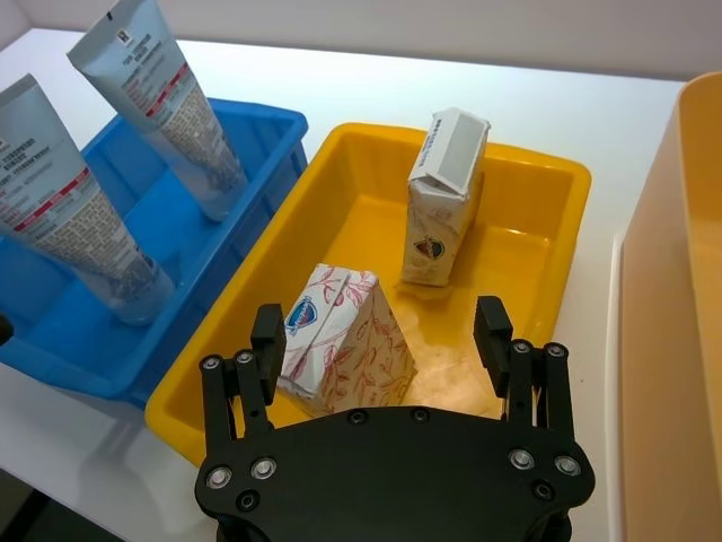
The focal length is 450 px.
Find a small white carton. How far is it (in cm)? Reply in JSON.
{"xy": [447, 175], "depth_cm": 23.5}
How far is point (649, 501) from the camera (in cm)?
19.5
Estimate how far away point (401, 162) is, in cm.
33.3
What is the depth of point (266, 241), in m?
0.279
